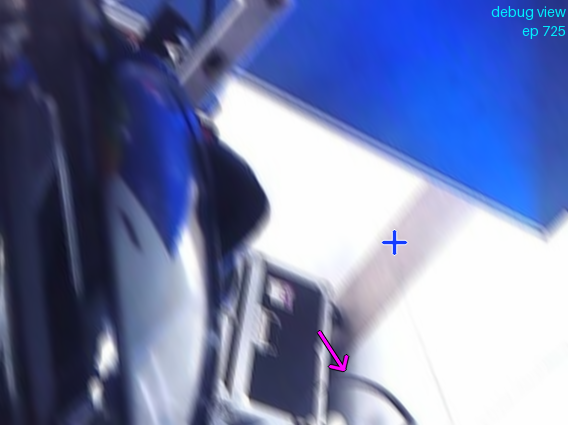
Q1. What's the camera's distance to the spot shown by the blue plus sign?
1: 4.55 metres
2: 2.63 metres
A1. 2

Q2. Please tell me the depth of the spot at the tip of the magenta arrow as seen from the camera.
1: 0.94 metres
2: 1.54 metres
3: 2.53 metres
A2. 3

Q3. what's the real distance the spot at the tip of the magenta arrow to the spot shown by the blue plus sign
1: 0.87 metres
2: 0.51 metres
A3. 2

